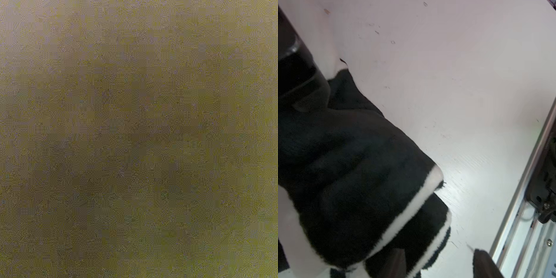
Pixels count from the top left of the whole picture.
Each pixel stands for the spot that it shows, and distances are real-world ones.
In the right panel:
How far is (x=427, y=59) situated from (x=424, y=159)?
172 mm

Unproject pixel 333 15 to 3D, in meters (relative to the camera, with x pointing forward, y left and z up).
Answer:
(0.244, 0.093, 0.130)

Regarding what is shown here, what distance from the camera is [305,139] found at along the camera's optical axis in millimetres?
119

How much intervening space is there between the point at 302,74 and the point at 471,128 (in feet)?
0.69

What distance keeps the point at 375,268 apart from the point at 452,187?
14.4cm

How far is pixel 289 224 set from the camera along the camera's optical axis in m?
0.13

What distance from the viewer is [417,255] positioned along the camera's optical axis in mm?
118

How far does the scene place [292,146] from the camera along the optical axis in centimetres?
11.8

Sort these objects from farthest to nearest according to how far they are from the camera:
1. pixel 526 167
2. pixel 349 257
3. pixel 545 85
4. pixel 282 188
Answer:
pixel 545 85, pixel 526 167, pixel 282 188, pixel 349 257

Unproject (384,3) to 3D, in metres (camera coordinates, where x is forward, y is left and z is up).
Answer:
(0.265, 0.039, 0.160)

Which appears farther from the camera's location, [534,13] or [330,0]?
[534,13]

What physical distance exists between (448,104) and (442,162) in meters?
0.07

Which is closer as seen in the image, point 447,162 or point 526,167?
point 447,162

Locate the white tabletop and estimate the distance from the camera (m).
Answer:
(445, 67), 0.273 m

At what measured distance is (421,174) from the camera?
12.8 centimetres

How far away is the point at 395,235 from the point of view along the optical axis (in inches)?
4.68

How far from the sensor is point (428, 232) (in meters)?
0.12

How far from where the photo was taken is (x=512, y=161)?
27.8cm
